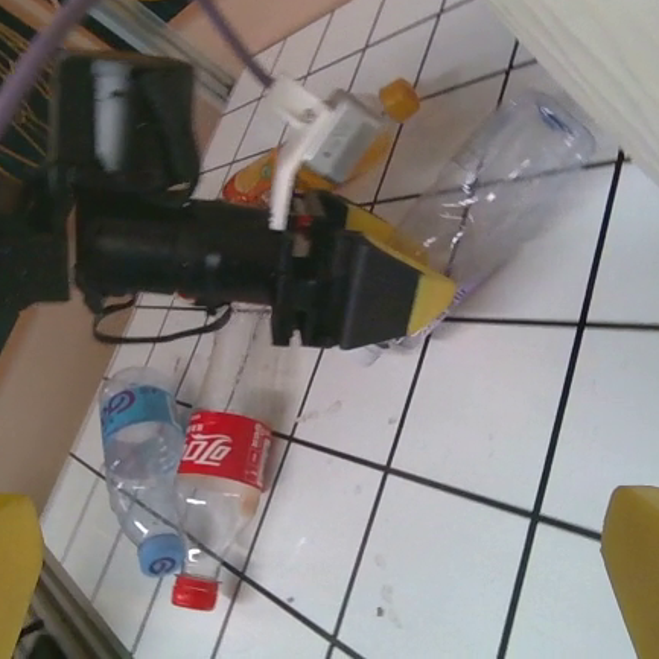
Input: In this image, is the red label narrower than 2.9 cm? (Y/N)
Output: N
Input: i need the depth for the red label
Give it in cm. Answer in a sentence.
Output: From the lens, the red label is about 41.5 cm away.
